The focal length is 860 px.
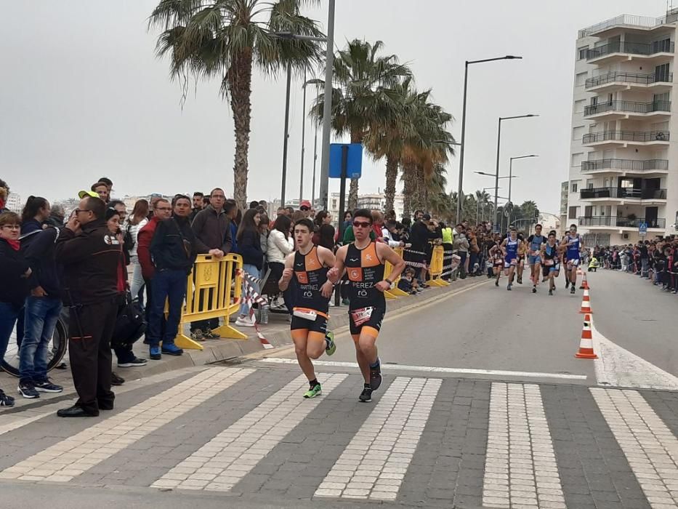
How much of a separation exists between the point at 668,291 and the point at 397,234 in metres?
13.2

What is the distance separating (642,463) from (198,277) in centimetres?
664

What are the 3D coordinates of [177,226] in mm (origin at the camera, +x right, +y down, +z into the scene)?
(-1935, -336, 10320)

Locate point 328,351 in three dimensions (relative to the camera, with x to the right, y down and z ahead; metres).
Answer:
(-0.11, 1.01, 8.98)

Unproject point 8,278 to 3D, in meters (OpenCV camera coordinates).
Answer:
(-3.11, 0.22, 8.09)

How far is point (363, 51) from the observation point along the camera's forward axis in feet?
115

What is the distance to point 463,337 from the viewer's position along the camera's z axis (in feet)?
47.0

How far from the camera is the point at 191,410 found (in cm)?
820

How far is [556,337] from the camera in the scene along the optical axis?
14.5m

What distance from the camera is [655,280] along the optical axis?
3625cm

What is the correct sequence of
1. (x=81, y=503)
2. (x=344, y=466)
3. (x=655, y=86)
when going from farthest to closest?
1. (x=655, y=86)
2. (x=344, y=466)
3. (x=81, y=503)

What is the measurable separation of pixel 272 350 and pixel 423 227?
33.5ft

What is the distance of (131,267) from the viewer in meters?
14.8

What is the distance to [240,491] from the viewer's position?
5.61 meters

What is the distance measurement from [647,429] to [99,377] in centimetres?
506

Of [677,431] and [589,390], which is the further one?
[589,390]

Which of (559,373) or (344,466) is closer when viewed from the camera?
(344,466)

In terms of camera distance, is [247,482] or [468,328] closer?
[247,482]

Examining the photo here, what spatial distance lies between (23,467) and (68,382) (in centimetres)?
313

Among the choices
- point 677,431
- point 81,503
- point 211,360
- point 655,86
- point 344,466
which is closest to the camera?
point 81,503

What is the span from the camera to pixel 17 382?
8852 millimetres

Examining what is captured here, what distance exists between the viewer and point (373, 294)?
8.70m

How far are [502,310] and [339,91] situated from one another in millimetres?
17429
